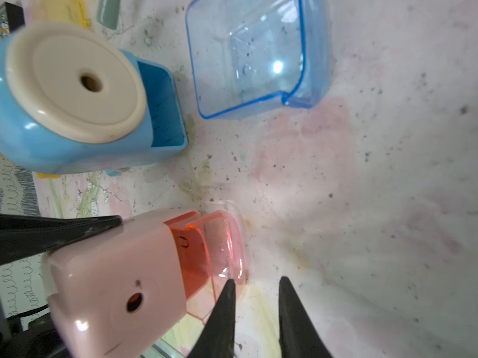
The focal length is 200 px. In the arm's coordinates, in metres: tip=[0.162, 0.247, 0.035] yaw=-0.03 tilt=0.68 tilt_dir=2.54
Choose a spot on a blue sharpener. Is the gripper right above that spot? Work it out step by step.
Blue sharpener: pixel (64, 93)
Going straight down, the gripper lands at: (281, 263)
Error right in the picture ≈ -0.062 m
Error up in the picture ≈ 0.082 m
Picture right, in the arm's axes = (cos(yaw), sin(yaw)) = (cos(-0.03), sin(-0.03)) = (1.000, -0.030)
Picture up, in the arm's axes = (-sin(yaw), cos(yaw)) = (0.030, 1.000)
Move = error right × picture right + error up × picture up = -0.062 × (1.000, -0.030) + 0.082 × (0.030, 1.000) = (-0.060, 0.084) m
Target = tip + move = (0.162, 0.247) + (-0.060, 0.084) = (0.102, 0.331) m
Length of the move = √((-0.060)² + 0.084²) = 0.103 m
Lined up (within 0.02 m)? 0.103 ≥ 0.02, so no
